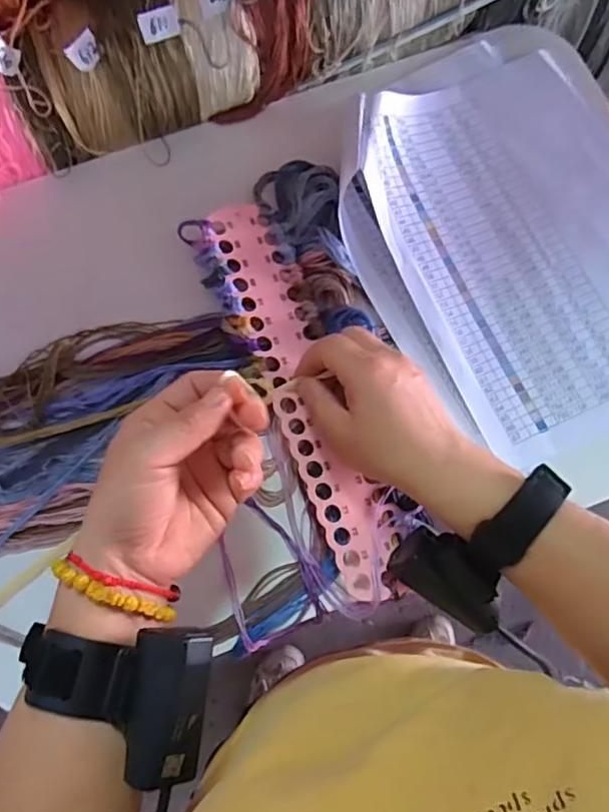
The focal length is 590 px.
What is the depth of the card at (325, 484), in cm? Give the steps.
Opposite edges: (217, 211), (391, 595)
Actual size ≈ 28.8 cm
Size in the image = √((391 − 217)² + (595 − 211)²) = 422 px
Distance from the camera = focal length × actual size ÷ size in the image = 590 × 28.8 ÷ 422 = 40.3 cm
